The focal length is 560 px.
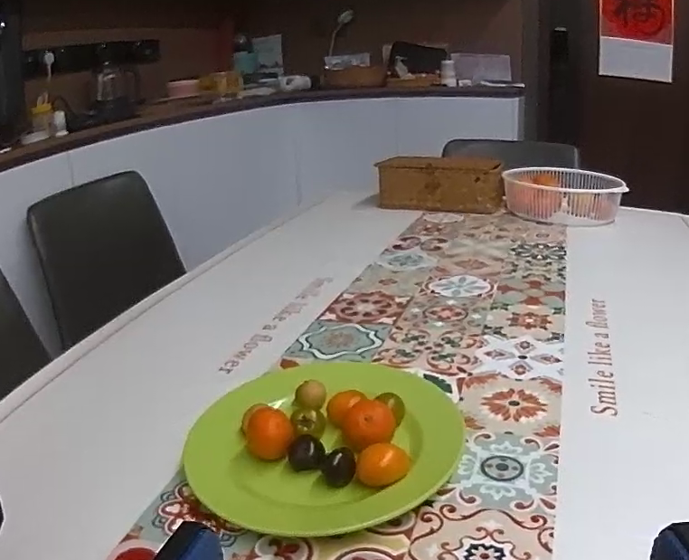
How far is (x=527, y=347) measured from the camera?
560mm

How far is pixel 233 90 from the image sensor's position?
7.349 ft

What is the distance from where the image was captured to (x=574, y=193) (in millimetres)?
978

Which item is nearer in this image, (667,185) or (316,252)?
(316,252)

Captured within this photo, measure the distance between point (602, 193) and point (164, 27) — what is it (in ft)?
5.958

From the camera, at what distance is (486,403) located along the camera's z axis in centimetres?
47.1

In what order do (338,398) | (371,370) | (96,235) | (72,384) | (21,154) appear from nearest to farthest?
(338,398), (371,370), (72,384), (21,154), (96,235)

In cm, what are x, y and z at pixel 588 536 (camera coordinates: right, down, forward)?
(15.5, 16.4, 30.8)

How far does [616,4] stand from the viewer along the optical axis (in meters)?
2.012

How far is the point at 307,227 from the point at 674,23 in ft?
6.476

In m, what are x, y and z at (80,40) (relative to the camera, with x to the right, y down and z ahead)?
(-0.918, -0.831, 1.624)

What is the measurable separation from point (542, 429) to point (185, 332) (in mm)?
446

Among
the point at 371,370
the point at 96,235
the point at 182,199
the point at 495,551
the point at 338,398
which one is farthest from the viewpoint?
the point at 182,199

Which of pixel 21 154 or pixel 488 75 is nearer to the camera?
pixel 21 154

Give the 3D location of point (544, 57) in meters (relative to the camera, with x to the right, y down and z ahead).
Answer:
(0.811, -0.984, 2.157)

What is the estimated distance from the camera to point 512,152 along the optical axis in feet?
4.451

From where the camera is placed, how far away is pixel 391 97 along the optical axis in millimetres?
2063

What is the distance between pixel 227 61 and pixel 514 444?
8.064ft

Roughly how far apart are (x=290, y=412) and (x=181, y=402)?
123 mm

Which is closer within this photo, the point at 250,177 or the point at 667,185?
the point at 250,177

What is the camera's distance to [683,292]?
2.230 feet

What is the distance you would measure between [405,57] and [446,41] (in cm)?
18.3

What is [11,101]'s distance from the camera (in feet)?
4.382
